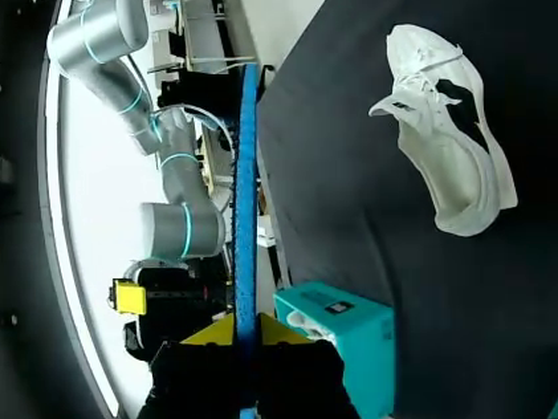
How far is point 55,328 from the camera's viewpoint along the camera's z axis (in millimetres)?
2154

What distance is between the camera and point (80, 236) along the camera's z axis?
2657mm

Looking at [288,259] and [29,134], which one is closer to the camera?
[288,259]

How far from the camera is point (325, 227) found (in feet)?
2.403

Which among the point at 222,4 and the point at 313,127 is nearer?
the point at 313,127

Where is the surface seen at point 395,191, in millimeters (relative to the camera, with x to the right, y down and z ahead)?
(209, -31, 469)

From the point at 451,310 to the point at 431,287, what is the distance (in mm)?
58

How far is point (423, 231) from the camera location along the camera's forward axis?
0.421m

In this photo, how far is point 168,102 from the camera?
187.3cm

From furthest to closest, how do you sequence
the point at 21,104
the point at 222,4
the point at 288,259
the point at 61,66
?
the point at 222,4
the point at 21,104
the point at 288,259
the point at 61,66

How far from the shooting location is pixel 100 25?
0.309 meters

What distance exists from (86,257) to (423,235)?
3.372 metres

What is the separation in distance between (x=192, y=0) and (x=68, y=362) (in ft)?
17.341

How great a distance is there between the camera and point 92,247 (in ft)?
8.861

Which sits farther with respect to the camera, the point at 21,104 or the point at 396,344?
the point at 21,104

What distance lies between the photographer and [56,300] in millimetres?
2212

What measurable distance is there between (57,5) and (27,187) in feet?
8.736

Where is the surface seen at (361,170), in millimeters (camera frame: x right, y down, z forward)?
(168, -79, 550)

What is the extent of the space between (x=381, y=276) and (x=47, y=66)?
3966mm

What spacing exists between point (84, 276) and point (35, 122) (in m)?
1.954

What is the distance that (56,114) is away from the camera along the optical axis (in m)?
2.421

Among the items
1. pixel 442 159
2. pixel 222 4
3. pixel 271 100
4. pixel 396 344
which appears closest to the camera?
pixel 442 159

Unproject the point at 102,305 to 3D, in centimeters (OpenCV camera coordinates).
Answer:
(-204.6, 115.2, 268.4)
